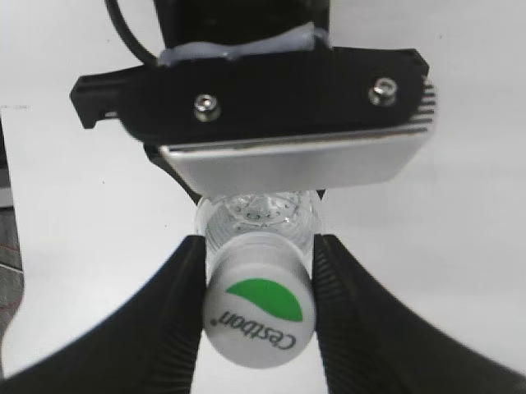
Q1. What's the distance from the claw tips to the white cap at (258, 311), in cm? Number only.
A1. 1.7

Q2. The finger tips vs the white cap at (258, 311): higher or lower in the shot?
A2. higher

